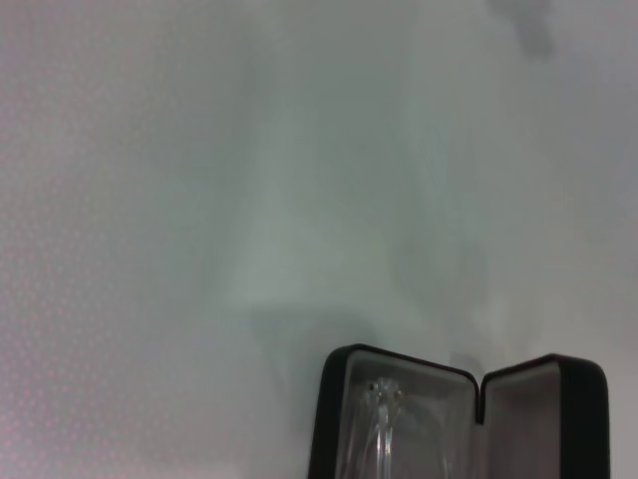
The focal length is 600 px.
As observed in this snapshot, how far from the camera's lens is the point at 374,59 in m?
0.252

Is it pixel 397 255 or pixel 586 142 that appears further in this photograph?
pixel 586 142

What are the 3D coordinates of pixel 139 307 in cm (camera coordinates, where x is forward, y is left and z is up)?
(17.6, 5.4, -1.9)

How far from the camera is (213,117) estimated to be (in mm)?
203

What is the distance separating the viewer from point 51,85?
0.577 feet

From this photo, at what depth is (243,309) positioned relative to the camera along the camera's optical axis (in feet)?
0.636

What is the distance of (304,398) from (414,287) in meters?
0.065

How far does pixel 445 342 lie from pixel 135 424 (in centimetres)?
12.3

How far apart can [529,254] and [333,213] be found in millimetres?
109

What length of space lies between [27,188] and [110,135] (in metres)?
0.029

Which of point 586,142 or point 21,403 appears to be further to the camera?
point 586,142

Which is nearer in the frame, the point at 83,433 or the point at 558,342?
the point at 83,433

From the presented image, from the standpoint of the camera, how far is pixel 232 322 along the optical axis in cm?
19.1

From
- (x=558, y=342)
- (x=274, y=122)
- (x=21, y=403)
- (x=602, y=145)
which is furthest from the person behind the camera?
(x=602, y=145)

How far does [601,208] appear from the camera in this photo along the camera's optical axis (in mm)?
321

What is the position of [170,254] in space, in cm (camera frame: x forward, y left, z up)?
(18.4, 4.7, -0.4)

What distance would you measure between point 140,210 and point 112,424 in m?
0.062

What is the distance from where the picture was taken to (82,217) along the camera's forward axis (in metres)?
0.173

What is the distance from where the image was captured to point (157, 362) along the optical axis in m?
0.175

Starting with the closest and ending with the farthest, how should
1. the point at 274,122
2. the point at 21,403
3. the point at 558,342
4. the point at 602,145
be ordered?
the point at 21,403 < the point at 274,122 < the point at 558,342 < the point at 602,145

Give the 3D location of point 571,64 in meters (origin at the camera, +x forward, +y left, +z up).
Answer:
(0.336, -0.136, 0.097)

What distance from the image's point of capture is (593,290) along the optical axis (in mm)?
301

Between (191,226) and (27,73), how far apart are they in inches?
2.47
